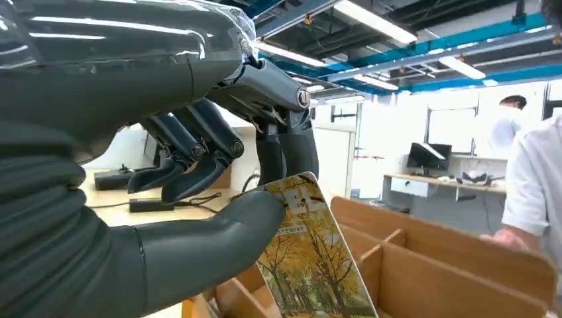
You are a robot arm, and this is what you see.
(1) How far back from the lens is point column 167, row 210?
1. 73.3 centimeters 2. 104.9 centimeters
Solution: 1. 73.3 centimeters
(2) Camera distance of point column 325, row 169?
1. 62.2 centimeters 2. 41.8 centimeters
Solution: 1. 62.2 centimeters
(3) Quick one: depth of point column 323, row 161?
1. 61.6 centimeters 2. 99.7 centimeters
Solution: 1. 61.6 centimeters
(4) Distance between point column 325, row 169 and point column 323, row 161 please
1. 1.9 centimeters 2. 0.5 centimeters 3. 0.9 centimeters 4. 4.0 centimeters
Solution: 1. 1.9 centimeters
